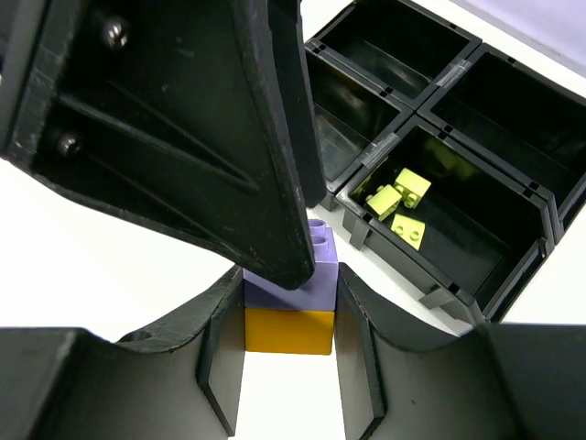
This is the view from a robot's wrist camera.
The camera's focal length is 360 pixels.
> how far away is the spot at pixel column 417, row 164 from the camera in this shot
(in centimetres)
38.3 cm.
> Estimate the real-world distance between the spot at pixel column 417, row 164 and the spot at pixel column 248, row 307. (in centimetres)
31.1 cm.
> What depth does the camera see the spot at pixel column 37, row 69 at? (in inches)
2.7 in.
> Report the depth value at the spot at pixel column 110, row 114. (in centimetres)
7.9 cm.
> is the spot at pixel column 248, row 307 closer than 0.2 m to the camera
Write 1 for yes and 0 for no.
1
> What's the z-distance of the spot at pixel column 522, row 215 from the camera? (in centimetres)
32.4 cm.
